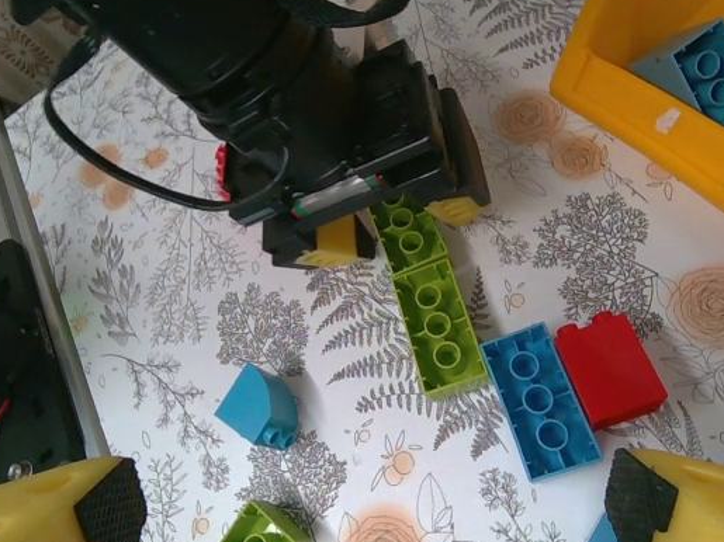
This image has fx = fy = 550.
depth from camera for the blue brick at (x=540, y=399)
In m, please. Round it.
Close to 0.24 m.
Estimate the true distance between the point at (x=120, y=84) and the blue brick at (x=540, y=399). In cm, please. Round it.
About 43 cm, straight-line.
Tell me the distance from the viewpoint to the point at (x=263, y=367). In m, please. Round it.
Roughly 0.32 m.
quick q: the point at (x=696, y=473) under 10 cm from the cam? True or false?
True.
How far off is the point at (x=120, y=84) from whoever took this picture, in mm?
476 mm.
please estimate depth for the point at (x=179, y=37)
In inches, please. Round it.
The point at (x=179, y=37) sits about 6 in away.
